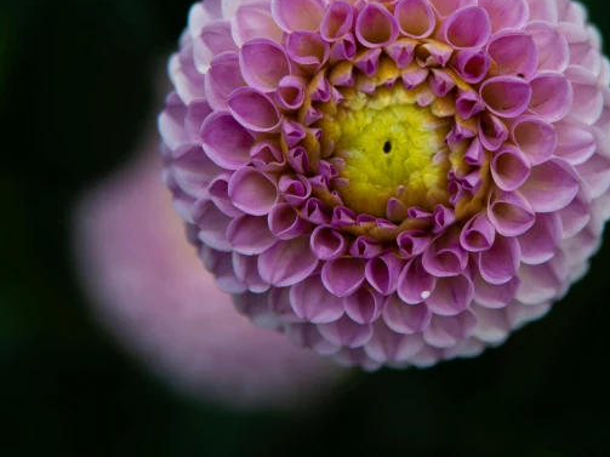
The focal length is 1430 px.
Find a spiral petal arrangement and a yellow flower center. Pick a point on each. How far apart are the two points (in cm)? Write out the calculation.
Spiral petal arrangement: at (392, 135), depth ≈ 18.2 cm
Yellow flower center: at (388, 150), depth ≈ 18.1 cm
Gap in the image plane ≈ 0.2 cm
Depth gap = 18.2 − 18.1 = 0.1 cm
Distance = √(gap in the image plane² + depth gap²) = √(0.2² + 0.1²) = 0.2 cm
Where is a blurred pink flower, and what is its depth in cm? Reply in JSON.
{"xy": [181, 301], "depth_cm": 24.3}
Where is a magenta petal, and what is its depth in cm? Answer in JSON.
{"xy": [286, 262], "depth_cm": 18.0}
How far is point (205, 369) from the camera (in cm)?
23.9
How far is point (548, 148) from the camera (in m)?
0.18
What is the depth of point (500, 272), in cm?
17.8
